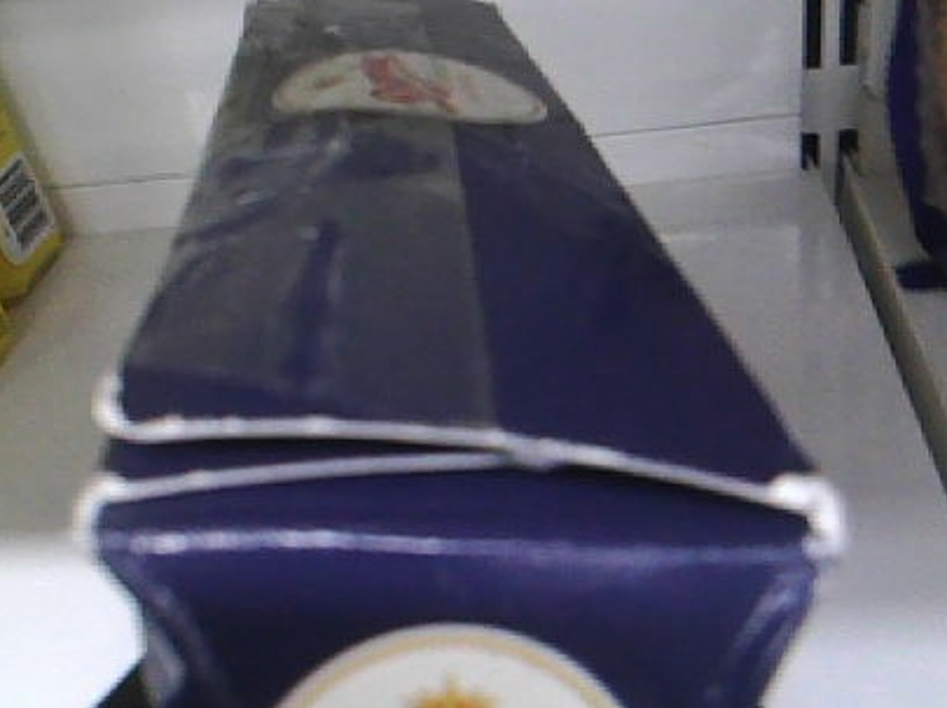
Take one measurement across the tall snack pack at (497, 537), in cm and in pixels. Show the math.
Real span: about 4.3 cm
Edge pixels: (104, 383), (784, 649)
Apparent span = sqrt((784 - 104)^2 + (649 - 383)^2) = 730 px
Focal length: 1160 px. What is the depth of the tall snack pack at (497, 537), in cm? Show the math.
Distance from the camera = focal length * real span / apparent span = 1160 * 4.3 / 730 = 6.8 cm
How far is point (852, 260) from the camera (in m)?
0.333
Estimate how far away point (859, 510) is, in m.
0.247
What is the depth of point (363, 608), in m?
0.062
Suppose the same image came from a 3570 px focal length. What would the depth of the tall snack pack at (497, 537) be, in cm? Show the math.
Distance from the camera = focal length * real span / apparent span = 3570 * 4.3 / 730 = 21.0 cm
